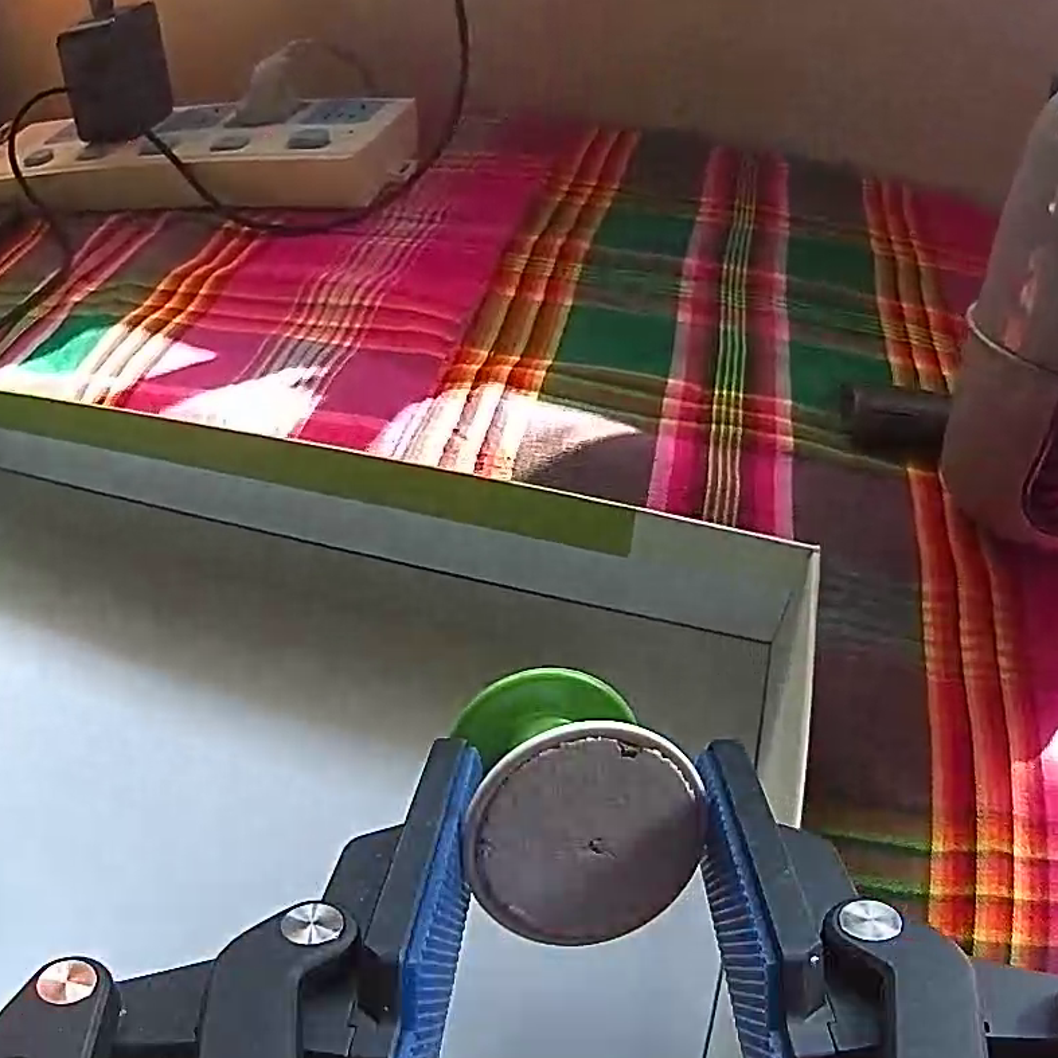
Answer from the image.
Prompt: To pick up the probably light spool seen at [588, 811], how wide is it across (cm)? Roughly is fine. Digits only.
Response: 3

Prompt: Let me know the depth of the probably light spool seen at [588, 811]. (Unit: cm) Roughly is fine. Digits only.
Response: 10

